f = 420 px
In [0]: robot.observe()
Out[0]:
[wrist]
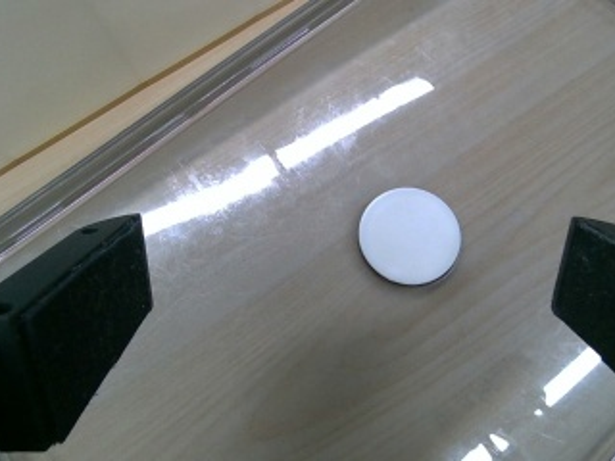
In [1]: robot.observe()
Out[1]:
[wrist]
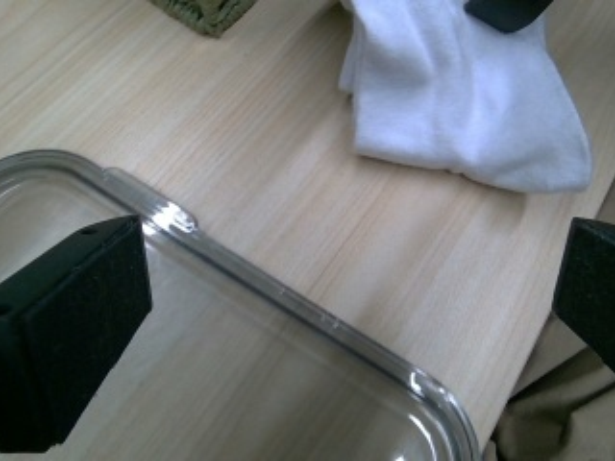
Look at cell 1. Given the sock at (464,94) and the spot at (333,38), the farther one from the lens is the spot at (333,38).
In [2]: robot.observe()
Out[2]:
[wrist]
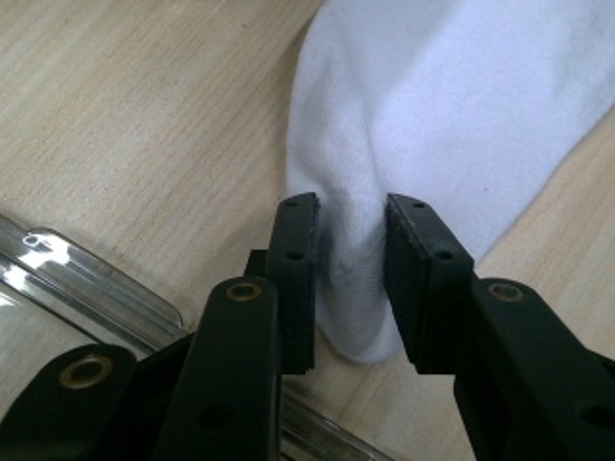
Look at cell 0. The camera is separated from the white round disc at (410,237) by 145mm.
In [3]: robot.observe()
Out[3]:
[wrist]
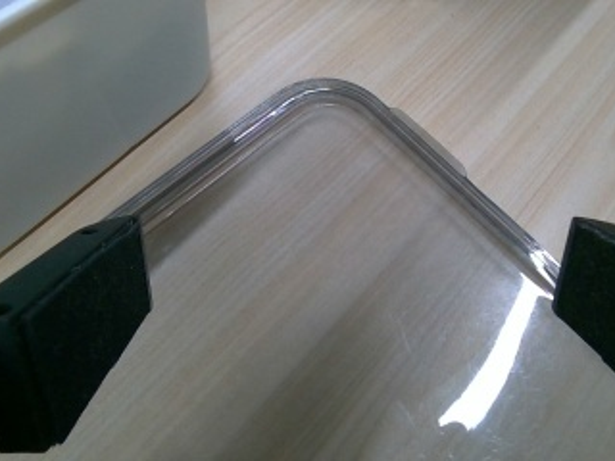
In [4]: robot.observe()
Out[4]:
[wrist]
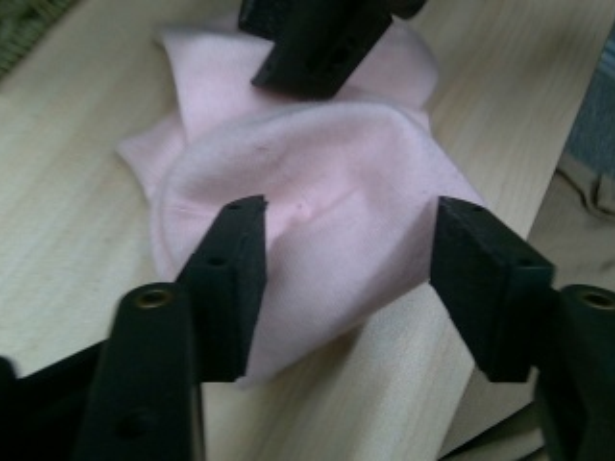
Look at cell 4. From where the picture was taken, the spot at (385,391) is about 129mm away.
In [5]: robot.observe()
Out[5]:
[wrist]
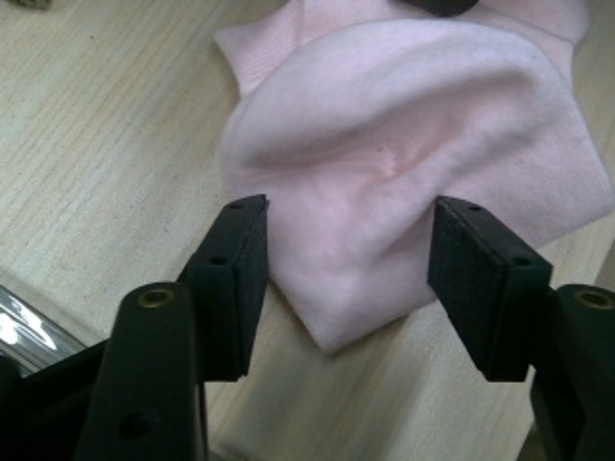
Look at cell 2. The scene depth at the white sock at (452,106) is 121mm.
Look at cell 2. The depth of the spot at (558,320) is 63mm.
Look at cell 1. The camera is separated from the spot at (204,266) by 154mm.
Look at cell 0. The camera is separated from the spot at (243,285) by 150mm.
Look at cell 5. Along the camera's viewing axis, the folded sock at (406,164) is 98mm out.
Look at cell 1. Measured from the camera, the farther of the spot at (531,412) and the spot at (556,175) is the spot at (531,412).
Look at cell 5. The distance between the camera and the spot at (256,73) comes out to 121mm.
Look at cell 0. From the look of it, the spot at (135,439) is 137mm from the camera.
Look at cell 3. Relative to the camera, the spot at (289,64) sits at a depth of 187mm.
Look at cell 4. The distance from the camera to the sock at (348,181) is 105mm.
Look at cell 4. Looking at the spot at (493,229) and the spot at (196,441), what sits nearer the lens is the spot at (196,441).
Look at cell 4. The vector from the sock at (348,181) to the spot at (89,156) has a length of 86mm.
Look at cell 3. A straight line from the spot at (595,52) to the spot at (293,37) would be 152mm long.
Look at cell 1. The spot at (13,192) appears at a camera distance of 159mm.
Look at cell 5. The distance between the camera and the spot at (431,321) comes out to 115mm.
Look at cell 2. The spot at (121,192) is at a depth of 110mm.
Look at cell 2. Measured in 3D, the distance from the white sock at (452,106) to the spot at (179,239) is 86mm.
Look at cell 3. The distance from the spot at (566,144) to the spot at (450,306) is 97mm.
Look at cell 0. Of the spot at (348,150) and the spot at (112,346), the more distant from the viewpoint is the spot at (348,150).
